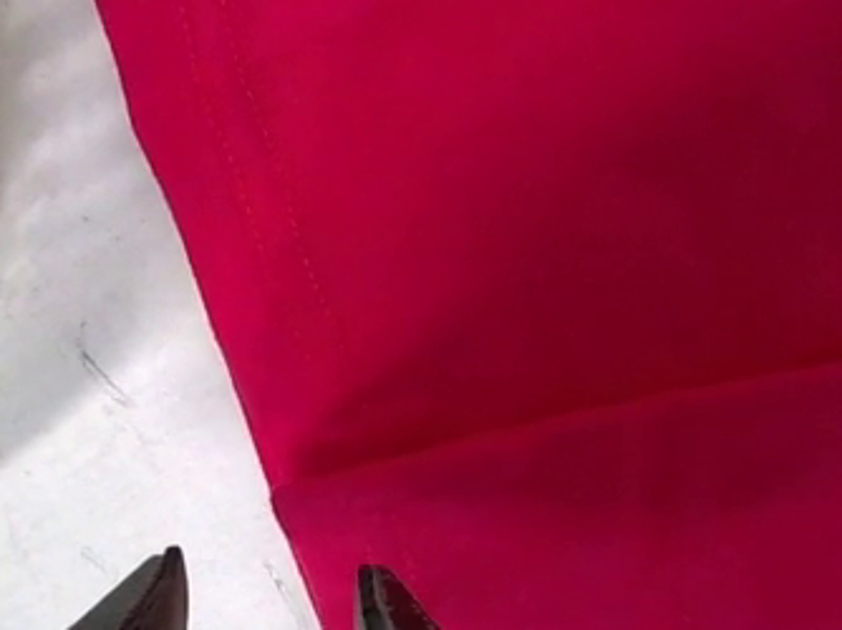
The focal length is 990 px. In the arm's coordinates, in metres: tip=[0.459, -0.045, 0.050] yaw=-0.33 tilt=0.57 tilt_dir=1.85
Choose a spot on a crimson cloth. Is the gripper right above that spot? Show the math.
Crimson cloth: at (646, 207)
Spot straight below the gripper: (338, 497)
Offset right in the image ~ 0.046 m
Offset up in the image ~ 0.054 m
Image right, in the arm's axes = (cos(yaw), sin(yaw)) = (cos(-0.33), sin(-0.33)) = (0.946, -0.324)
Image up, in the arm's axes = (-sin(yaw), cos(yaw)) = (0.324, 0.946)
Move = offset right * image right + offset up * image up = 0.046 * (0.946, -0.324) + 0.054 * (0.324, 0.946) = (0.061, 0.036) m
New position = tip + move = (0.459, -0.045) + (0.061, 0.036) = (0.520, -0.009) m
Distance to move = sqrt(0.061**2 + 0.036**2) = 0.071 m
Lined up (within 0.02 m)? 0.071 >= 0.02, so no
